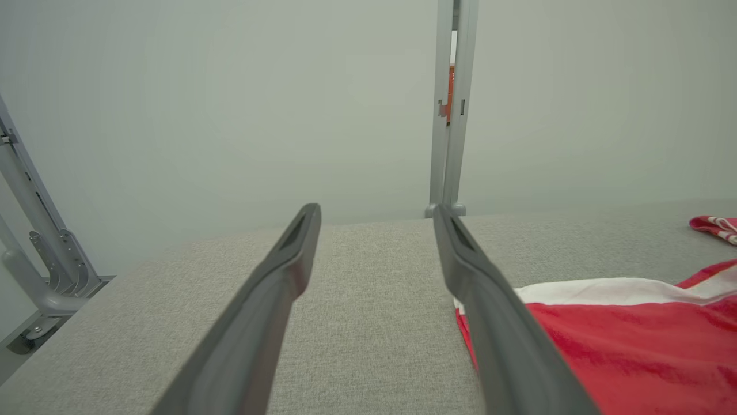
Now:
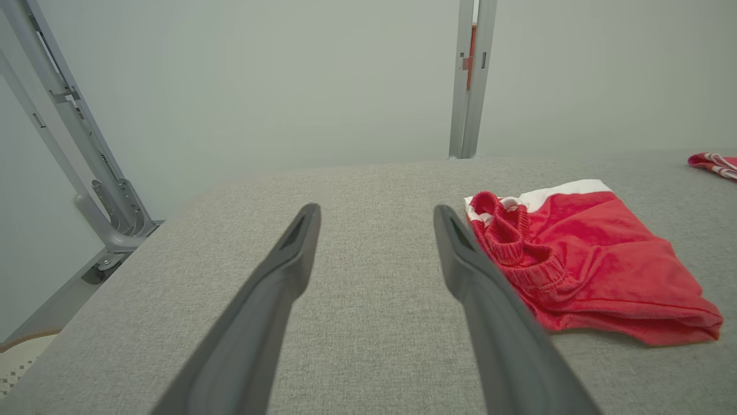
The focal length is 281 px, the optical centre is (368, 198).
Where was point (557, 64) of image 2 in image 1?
[537, 111]
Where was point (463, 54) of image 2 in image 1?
[440, 101]
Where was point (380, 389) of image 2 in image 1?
out of view
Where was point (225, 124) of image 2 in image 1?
[183, 171]
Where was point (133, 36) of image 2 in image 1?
[80, 76]
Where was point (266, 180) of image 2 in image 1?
[213, 251]
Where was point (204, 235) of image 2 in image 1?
[116, 340]
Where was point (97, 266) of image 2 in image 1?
[25, 334]
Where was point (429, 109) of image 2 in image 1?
[407, 156]
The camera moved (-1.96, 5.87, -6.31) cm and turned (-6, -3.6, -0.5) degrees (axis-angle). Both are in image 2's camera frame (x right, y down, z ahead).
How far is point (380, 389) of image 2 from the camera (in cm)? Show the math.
Match in image 1: out of view, so can't triangulate
Estimated depth ~ 18.4 cm
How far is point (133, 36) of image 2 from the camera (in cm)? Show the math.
Match in image 1: (80, 76)
Lens distortion: too large to triangulate
Estimated depth ~ 62.9 cm
